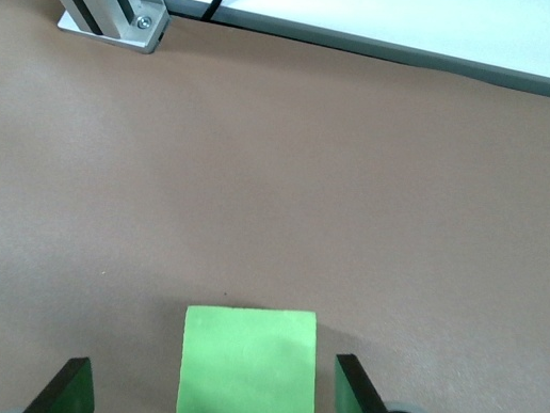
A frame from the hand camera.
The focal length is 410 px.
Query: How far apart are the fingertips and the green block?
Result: 2.1 cm
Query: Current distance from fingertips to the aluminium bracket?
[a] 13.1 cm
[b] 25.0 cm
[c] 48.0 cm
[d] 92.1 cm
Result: b
